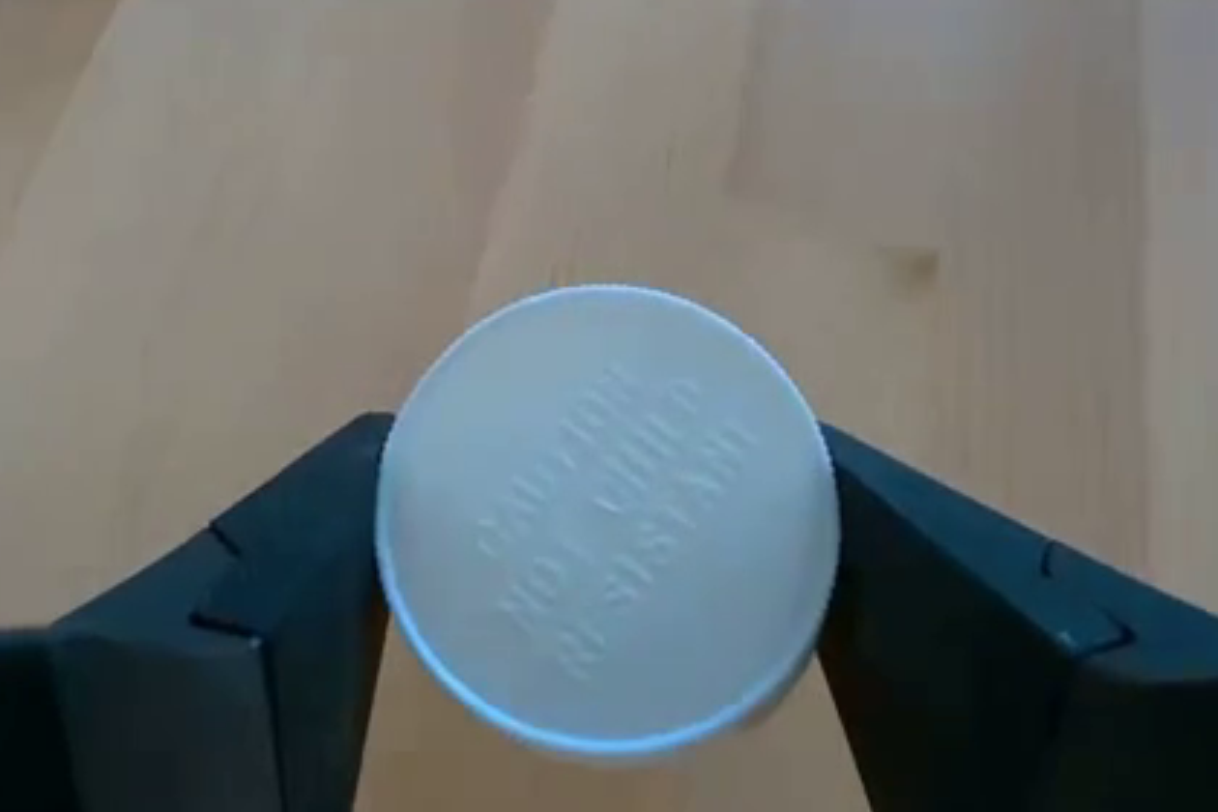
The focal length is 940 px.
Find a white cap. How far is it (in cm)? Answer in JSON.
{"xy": [610, 503], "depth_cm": 9.3}
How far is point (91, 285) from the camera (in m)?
0.184
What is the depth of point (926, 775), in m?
0.077
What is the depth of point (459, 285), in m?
0.190
